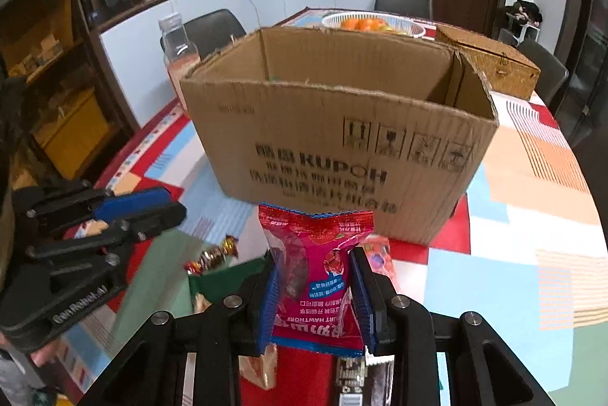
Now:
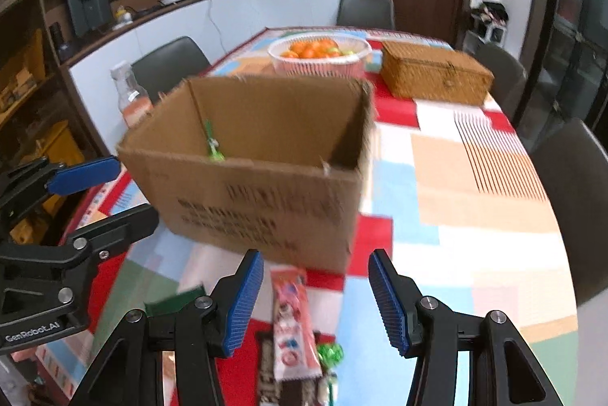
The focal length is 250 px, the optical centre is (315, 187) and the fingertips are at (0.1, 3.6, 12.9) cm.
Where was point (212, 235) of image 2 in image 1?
[287, 195]
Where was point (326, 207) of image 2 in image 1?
[457, 157]
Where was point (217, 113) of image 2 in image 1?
[288, 65]
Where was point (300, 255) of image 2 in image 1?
[395, 220]
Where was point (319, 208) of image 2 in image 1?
[449, 157]
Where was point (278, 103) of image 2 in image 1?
[363, 58]
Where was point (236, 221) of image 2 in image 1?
[332, 174]
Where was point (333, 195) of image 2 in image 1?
[471, 142]
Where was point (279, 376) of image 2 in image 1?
[365, 361]
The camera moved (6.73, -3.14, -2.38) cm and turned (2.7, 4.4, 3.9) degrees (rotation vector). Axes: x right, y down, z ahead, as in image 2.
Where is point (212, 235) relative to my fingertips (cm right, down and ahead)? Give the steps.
Same point in image 1: (287, 195)
Lens distortion: too large to triangulate
Depth by eye ≈ 25.3 cm
Right of the camera ≈ -11.2 cm
Down from the camera ≈ 5.3 cm
From the fingertips = (right, down, depth) − fingertips = (-11.2, 5.3, 25.3) − (0.1, 3.6, 12.9) = (-11.3, 1.7, 12.4) cm
Would the fingertips close on that exact spot? no
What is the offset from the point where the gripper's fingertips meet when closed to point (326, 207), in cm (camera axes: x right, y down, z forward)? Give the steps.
Same point in image 1: (457, 157)
Lens distortion: too large to triangulate
Depth by eye ≈ 16.4 cm
Right of the camera = (x − centre x) × depth ÷ focal length = (326 − 315) × 16.4 ÷ 250 = 0.7 cm
Down from the camera = (y − centre y) × depth ÷ focal length = (207 − 187) × 16.4 ÷ 250 = 1.3 cm
From the fingertips = (right, down, depth) − fingertips = (0.7, 1.3, 16.4) − (0.1, 3.6, 12.9) = (0.6, -2.3, 3.5) cm
Would the fingertips close on that exact spot? no
